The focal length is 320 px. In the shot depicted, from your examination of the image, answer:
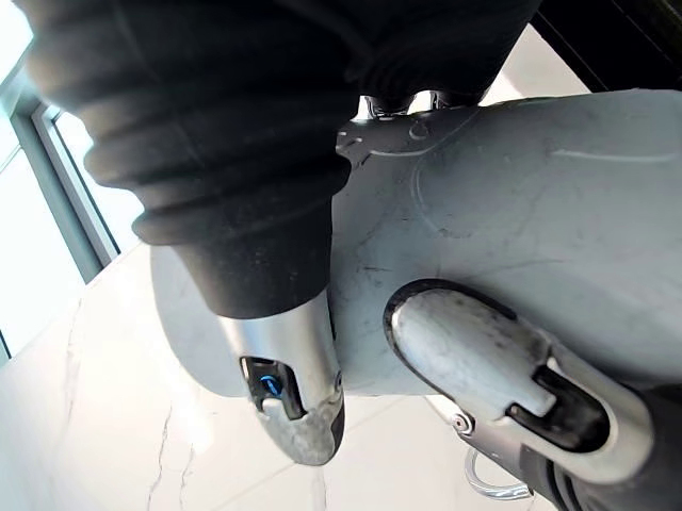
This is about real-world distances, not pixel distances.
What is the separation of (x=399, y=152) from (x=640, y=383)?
0.07m

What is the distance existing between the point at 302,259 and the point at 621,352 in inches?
2.60

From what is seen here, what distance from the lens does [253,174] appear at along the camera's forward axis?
5.1cm

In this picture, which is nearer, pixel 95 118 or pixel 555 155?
pixel 95 118

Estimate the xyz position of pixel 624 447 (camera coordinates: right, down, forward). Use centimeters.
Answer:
(4.8, 3.0, 5.2)

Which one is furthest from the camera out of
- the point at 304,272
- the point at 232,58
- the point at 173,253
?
the point at 173,253

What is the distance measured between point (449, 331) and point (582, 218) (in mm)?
34

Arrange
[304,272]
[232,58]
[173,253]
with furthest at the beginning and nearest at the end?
[173,253]
[304,272]
[232,58]

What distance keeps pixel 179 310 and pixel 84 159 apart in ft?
0.18

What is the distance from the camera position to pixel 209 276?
0.199 feet

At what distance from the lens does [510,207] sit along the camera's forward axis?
0.07 metres

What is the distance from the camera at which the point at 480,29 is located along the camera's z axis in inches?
2.39

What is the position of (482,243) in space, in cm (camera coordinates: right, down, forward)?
(3.2, -0.6, 7.0)

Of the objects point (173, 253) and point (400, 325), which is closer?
point (400, 325)

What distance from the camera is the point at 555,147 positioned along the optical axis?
2.68 inches

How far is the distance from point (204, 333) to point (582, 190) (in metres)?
0.10

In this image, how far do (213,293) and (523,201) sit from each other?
0.07 metres

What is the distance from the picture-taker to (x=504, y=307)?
2.57 inches

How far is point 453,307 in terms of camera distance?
65 mm

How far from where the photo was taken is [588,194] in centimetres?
6.4

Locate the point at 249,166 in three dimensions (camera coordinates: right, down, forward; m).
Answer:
(-0.013, -0.016, 0.050)

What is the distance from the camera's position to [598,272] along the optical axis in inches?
2.44

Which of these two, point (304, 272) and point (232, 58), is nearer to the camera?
point (232, 58)
